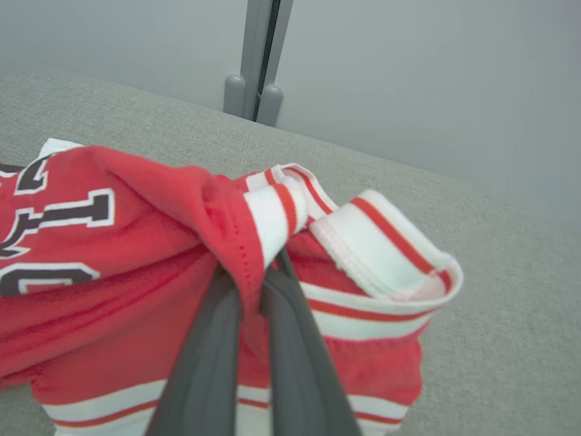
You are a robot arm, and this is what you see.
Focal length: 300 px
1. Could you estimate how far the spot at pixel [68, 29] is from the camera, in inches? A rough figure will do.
19in
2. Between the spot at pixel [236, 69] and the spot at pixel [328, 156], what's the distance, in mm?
321mm
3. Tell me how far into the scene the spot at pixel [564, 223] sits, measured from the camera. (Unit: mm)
320mm
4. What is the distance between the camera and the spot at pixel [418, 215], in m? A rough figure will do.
0.26m
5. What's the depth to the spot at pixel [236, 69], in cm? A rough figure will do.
50cm
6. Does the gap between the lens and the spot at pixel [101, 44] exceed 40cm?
yes
